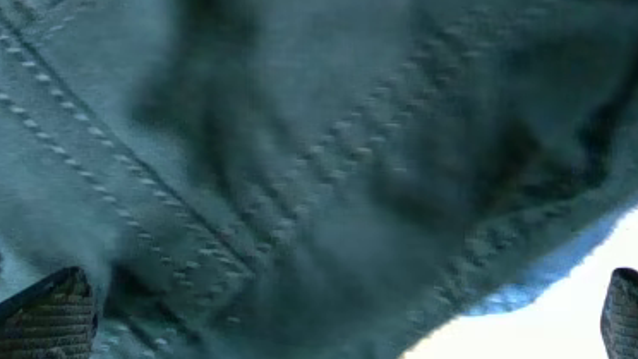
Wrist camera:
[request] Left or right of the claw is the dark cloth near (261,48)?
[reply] The dark cloth near (261,48) is positioned to the gripper's left.
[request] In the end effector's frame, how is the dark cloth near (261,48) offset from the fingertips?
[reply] The fingertips will meet the dark cloth near (261,48) after a gripper-frame move of 1.7 cm left, 3.3 cm up and 3.3 cm forward.
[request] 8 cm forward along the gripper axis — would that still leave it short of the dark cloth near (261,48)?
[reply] No
